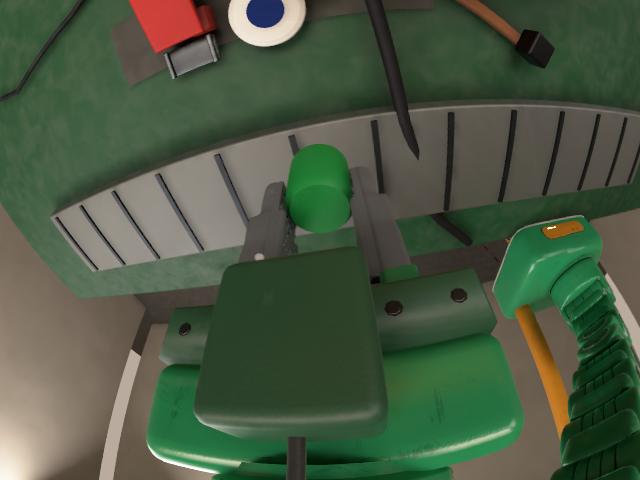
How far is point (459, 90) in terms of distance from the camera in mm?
391

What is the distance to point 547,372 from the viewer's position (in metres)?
0.477

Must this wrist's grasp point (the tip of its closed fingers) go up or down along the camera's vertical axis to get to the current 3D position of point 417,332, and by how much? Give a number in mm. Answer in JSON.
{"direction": "down", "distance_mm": 47}

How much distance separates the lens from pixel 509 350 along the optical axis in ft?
4.949

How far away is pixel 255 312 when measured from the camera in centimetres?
4.9

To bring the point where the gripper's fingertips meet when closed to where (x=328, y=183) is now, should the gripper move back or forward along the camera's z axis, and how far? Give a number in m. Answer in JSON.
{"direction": "back", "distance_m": 0.028}

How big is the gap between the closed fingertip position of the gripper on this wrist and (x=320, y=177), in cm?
2.8

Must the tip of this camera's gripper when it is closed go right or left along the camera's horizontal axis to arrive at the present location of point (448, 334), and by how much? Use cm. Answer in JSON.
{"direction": "right", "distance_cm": 3.0}

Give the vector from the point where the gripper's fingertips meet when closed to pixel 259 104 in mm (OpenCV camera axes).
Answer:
(-100, -196, 257)

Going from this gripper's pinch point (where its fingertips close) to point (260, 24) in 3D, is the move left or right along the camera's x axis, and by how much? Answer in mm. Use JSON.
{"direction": "left", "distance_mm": 82}

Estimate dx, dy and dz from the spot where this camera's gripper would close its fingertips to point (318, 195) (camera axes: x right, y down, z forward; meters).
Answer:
(-0.001, 0.004, -0.024)

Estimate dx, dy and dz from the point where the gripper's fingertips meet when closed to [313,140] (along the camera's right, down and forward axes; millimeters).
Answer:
(-11, -132, 267)

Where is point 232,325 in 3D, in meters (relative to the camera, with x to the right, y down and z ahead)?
(-0.016, 0.015, 0.047)

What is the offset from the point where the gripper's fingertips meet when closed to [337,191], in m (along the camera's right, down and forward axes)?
(0.008, 0.003, -0.026)

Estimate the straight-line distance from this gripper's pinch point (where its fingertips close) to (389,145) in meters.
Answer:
0.322

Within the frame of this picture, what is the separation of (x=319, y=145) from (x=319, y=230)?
5.0 centimetres

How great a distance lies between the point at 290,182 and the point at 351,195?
0.103 ft

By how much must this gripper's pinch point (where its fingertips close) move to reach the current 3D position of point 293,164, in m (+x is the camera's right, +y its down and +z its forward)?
(-0.015, -0.017, -0.004)

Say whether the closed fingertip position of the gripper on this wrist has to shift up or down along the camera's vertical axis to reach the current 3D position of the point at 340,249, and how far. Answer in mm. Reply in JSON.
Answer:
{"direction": "down", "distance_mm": 27}

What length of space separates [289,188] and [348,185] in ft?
0.095
